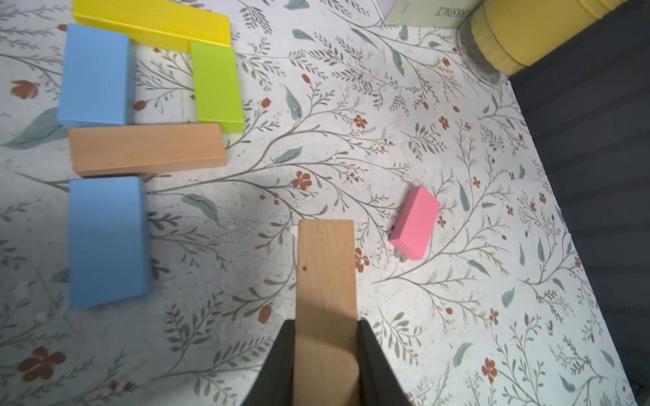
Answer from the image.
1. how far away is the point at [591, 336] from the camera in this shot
29.3 cm
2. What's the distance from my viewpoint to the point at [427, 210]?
21.4 cm
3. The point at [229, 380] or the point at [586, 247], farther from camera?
the point at [586, 247]
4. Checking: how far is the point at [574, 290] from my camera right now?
30.7 cm
